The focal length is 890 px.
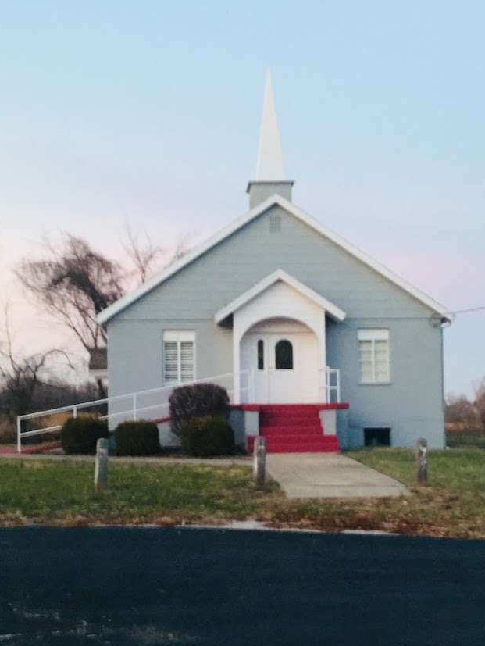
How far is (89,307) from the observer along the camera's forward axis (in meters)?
48.2

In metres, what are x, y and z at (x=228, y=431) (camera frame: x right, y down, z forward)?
(-0.34, 2.65, 21.49)

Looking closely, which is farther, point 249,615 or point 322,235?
point 322,235

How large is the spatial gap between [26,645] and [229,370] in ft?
63.6

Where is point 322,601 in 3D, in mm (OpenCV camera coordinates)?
(694, 2405, 7490)

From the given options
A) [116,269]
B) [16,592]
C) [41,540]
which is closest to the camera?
[16,592]

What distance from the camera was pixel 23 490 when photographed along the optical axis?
49.1 ft

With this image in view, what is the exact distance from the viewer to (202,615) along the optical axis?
22.8 feet

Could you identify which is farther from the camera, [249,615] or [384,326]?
[384,326]

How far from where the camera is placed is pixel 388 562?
9.41m

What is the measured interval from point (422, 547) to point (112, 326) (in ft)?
53.0

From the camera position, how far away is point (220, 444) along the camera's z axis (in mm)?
21267

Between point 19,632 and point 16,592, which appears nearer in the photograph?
point 19,632

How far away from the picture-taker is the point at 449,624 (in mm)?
6724

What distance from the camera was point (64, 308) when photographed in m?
48.0

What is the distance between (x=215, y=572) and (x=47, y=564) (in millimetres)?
1832

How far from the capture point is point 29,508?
1340 cm

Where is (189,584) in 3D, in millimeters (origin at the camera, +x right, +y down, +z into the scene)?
(-498, 2445, 8145)

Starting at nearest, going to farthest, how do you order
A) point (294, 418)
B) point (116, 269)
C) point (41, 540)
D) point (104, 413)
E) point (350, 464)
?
point (41, 540) < point (350, 464) < point (294, 418) < point (104, 413) < point (116, 269)

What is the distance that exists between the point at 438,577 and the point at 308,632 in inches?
102

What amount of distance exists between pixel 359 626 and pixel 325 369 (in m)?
17.8

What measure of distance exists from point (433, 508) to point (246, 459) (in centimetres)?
785

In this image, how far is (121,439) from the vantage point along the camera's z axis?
22.5m
